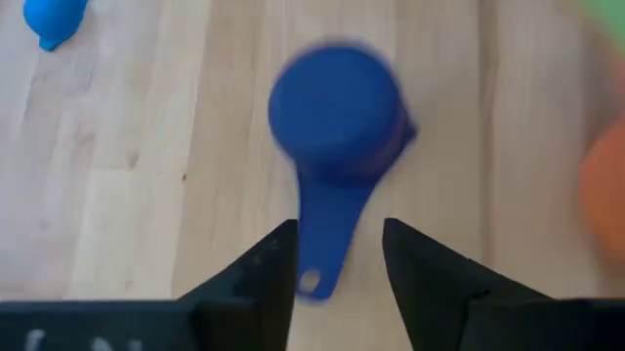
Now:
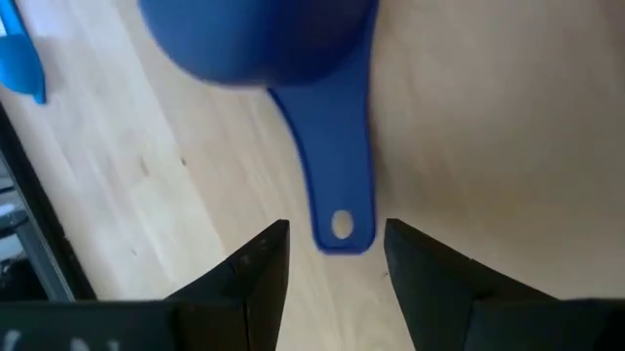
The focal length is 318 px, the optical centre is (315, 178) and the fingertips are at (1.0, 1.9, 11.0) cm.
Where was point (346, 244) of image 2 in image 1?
[310, 294]
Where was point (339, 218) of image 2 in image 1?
[308, 276]
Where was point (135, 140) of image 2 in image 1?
[139, 138]
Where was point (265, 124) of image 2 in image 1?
[280, 188]
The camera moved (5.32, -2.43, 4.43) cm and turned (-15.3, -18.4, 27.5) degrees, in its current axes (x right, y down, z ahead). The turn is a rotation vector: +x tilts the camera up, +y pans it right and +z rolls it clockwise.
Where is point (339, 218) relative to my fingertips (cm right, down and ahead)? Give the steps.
Same point in image 1: (308, 276)
Lens distortion: small
Without the rotation = (308, 276) rotated by (15.3, 18.4, -27.5) degrees = (435, 161)
Shift in x = 435 - 339 = 96 px
Pixels from centre = 435 - 315 = 120 px
Depth = (focal length * move right - pixels from centre * move ahead) / shift = (318 * 5.32 - 120 * 4.43) / 96 = (1691.76 - 531.6) / 96 = 1160.16 / 96 = 12.1 cm
Right of the camera = (x - centre x) * depth / focal length = (339 - 315) * 12.1 / 318 = 0.9 cm
Down from the camera = (y - centre y) * depth / focal length = (218 - 178) * 12.1 / 318 = 1.5 cm
From the fingertips = (right, down, depth) - fingertips = (0.9, 1.5, 12.1) - (1.0, 1.9, 11.0) = (-0.1, -0.4, 1.1) cm
If I closed now, would that point be between the fingertips? maybe
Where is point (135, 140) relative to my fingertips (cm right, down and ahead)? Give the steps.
Same point in image 1: (139, 138)
Lens distortion: small
Without the rotation = (139, 138) rotated by (15.3, 18.4, -27.5) degrees = (231, 118)
Shift in x = 231 - 135 = 96 px
Pixels from centre = 231 - 315 = -84 px
Depth = (focal length * move right - pixels from centre * move ahead) / shift = (318 * 5.32 - (-84) * 4.43) / 96 = (1691.76 - (-372.12)) / 96 = 2063.88 / 96 = 21.5 cm
Right of the camera = (x - centre x) * depth / focal length = (135 - 315) * 21.5 / 318 = -12.2 cm
Down from the camera = (y - centre y) * depth / focal length = (140 - 178) * 21.5 / 318 = -2.6 cm
From the fingertips = (right, down, depth) - fingertips = (-12.2, -2.6, 21.5) - (1.0, 1.9, 11.0) = (-13.2, -4.5, 10.5) cm
If I closed now, would that point be between the fingertips? no
